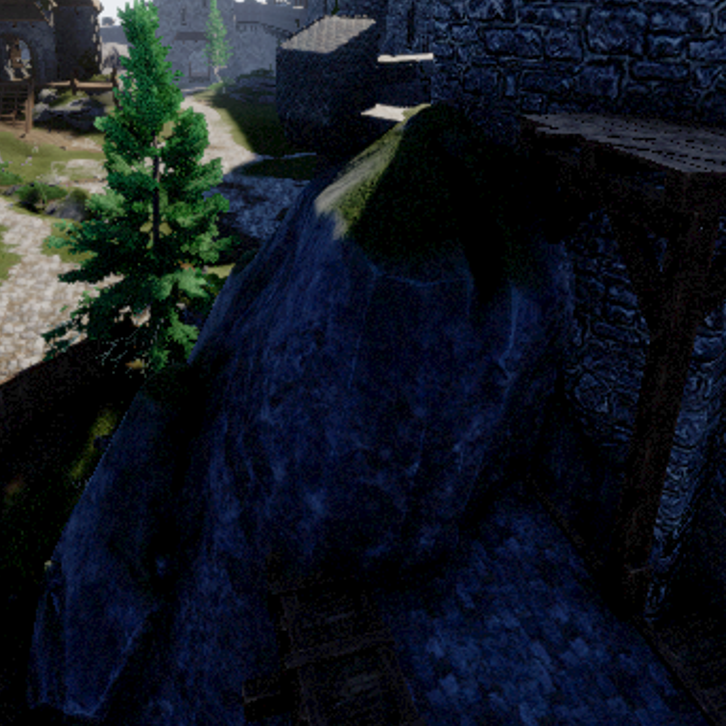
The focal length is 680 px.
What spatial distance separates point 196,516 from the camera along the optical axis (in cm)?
1085

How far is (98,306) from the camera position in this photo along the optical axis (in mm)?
16541

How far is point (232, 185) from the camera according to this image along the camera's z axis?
42260mm

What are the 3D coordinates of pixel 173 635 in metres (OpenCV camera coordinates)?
(-2.75, 3.83, 10.80)

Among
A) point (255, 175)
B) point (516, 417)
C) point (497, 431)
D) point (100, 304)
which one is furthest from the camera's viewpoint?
point (255, 175)

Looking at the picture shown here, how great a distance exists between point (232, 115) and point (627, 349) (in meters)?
62.0

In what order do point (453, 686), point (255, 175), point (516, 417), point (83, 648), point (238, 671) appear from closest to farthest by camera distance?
point (453, 686) < point (516, 417) < point (238, 671) < point (83, 648) < point (255, 175)

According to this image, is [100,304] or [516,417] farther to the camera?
[100,304]

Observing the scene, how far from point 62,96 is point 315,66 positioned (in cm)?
4873

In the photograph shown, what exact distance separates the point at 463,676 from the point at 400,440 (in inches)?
94.0

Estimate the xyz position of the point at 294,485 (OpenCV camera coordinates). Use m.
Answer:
(-0.85, 1.43, 8.87)

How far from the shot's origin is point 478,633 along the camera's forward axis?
795cm

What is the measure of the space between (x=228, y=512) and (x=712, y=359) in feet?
22.5

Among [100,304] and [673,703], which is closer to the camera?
[673,703]

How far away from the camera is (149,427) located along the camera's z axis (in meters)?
11.8

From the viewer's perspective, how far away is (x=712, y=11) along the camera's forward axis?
7.27 metres

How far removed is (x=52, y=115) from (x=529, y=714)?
179ft

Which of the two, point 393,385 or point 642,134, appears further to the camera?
point 393,385

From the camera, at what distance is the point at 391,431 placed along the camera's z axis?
808cm

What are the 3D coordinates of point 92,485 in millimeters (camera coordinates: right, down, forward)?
(-4697, 1996, 12487)

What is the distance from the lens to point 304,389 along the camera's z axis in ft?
28.8

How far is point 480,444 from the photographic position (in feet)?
26.3

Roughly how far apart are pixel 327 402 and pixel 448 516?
75.9 inches
